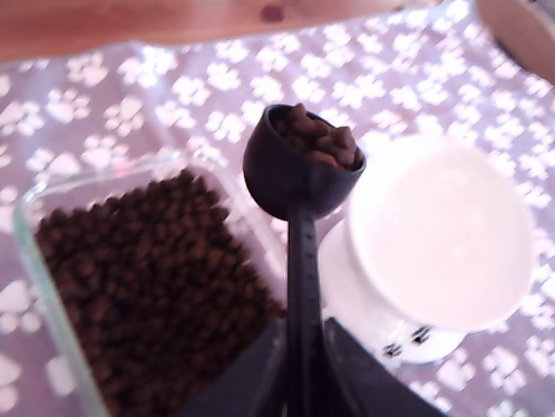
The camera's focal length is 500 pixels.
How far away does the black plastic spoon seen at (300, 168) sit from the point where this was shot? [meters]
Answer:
0.178 meters
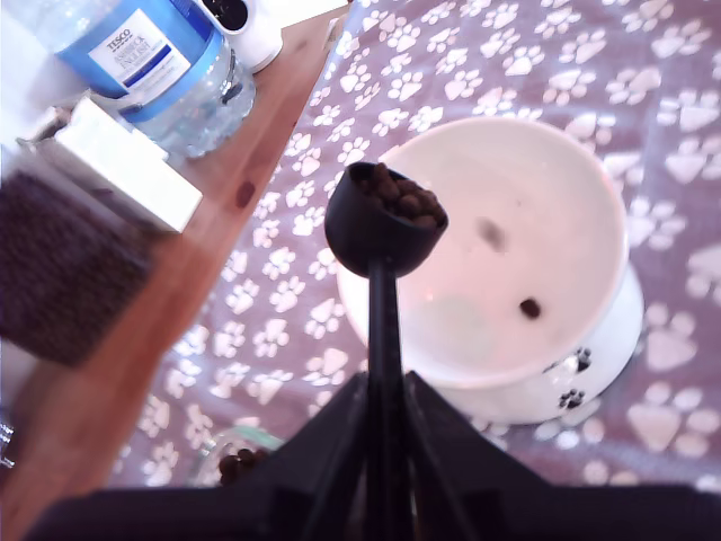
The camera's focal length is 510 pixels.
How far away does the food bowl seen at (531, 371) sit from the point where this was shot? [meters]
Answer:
0.203 meters
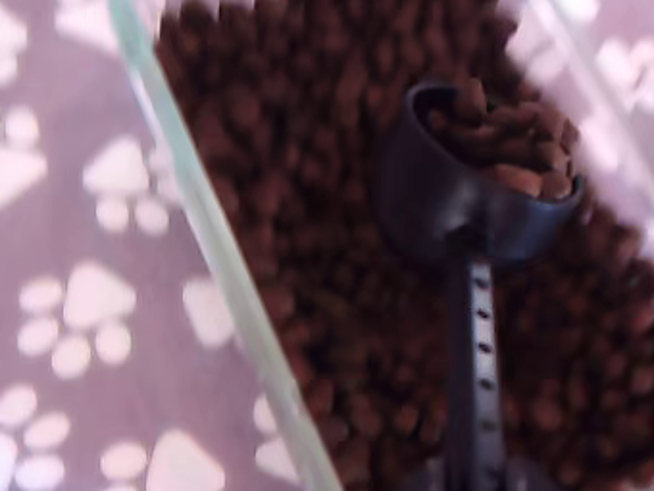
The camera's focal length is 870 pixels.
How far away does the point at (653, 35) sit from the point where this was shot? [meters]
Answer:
0.330 meters
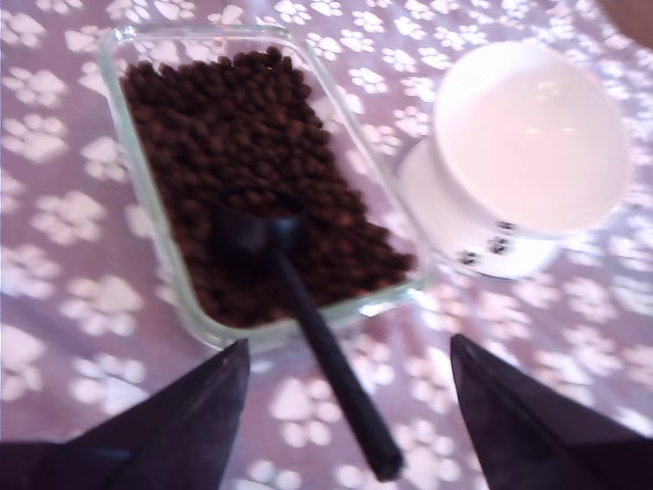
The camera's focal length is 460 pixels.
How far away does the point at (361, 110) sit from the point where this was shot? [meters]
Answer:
0.358 meters
